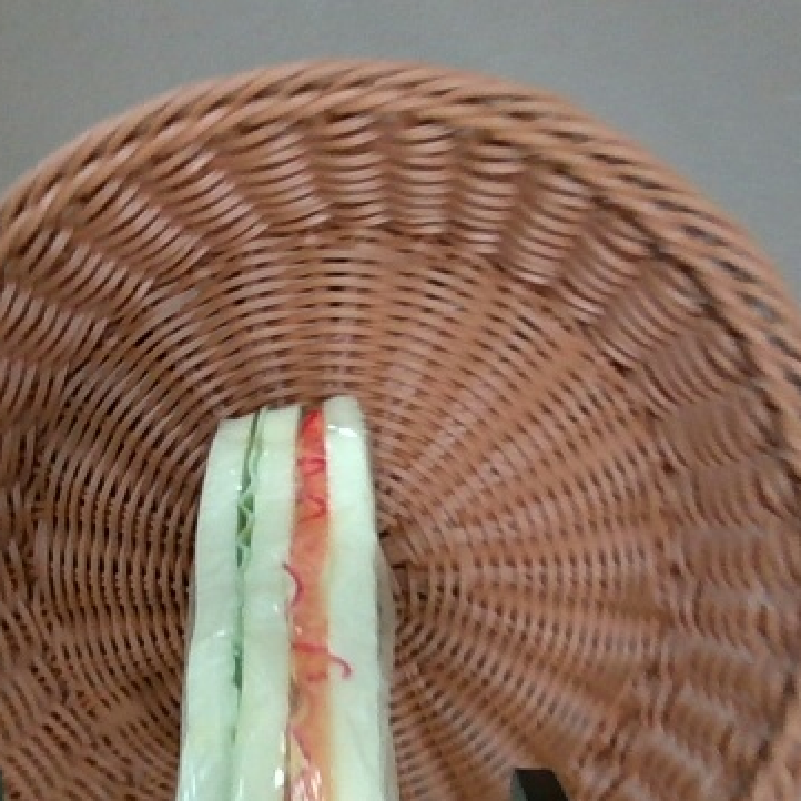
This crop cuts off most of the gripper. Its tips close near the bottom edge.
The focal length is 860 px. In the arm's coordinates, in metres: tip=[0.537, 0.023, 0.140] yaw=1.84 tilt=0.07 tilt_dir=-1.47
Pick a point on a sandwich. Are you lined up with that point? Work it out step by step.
Sandwich: pixel (282, 697)
Going straight down, the gripper lands at: (289, 694)
Gap right in the image: about -0.001 m
Gap up in the image: about -0.002 m
Image right, in the arm's axes = (cos(yaw), sin(yaw)) = (cos(1.84), sin(1.84)) = (-0.266, 0.964)
Image up, in the arm's axes = (-sin(yaw), cos(yaw)) = (-0.964, -0.266)
Move = gap right * image right + gap up * image up = -0.001 * (-0.266, 0.964) + (-0.002) * (-0.964, -0.266) = (0.002, 0.000) m
Goal = tip + move = (0.537, 0.023) + (0.002, 0.000) = (0.539, 0.023) m
Length of the move = sqrt(0.002^2 + 0.000^2) = 0.002 m
Lined up (within 0.02 m)? 0.002 < 0.02, so yes
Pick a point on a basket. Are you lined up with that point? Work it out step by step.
Basket: pixel (611, 407)
Going straight down, the gripper lands at: (289, 694)
Gap right in the image: about 0.095 m
Gap up in the image: about 0.064 m
Image right, in the arm's axes = (cos(yaw), sin(yaw)) = (cos(1.84), sin(1.84)) = (-0.266, 0.964)
Image up, in the arm's axes = (-sin(yaw), cos(yaw)) = (-0.964, -0.266)
Move = gap right * image right + gap up * image up = 0.095 * (-0.266, 0.964) + 0.064 * (-0.964, -0.266) = (-0.087, 0.075) m
Goal = tip + move = (0.537, 0.023) + (-0.087, 0.075) = (0.450, 0.098) m
Length of the move = sqrt((-0.087)^2 + 0.075^2) = 0.115 m
Lined up (within 0.02 m)? 0.115 >= 0.02, so no
